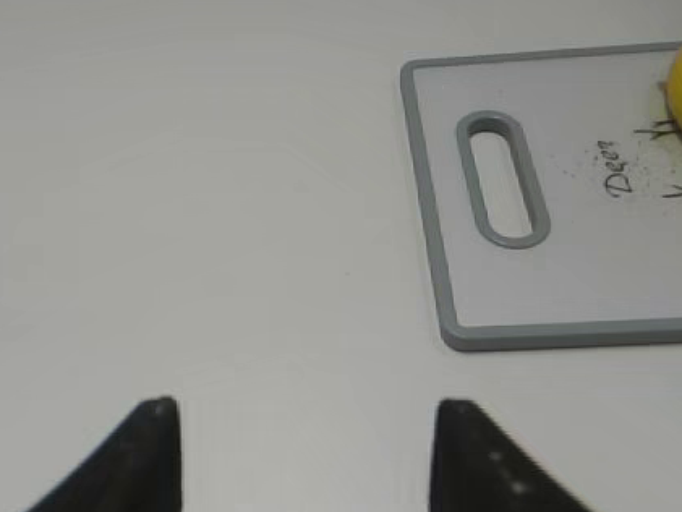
Let me know the depth of point column 363, row 331. I need it in millimetres. Reply in plain English.
Answer:
Seen from the camera, point column 363, row 331 lies at a depth of 407 millimetres.
camera to the board located at column 579, row 247 distance pls
I need it in millimetres. Reply in plain English.
Answer:
The camera sees the board located at column 579, row 247 at a depth of 431 millimetres.
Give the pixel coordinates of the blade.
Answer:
This photo doesn't show any blade.
Using depth, how far is point column 130, row 226 from point column 253, row 289 (millimetres)? Reply in plain English.
Answer:
The distance from point column 130, row 226 to point column 253, row 289 is 90 millimetres.
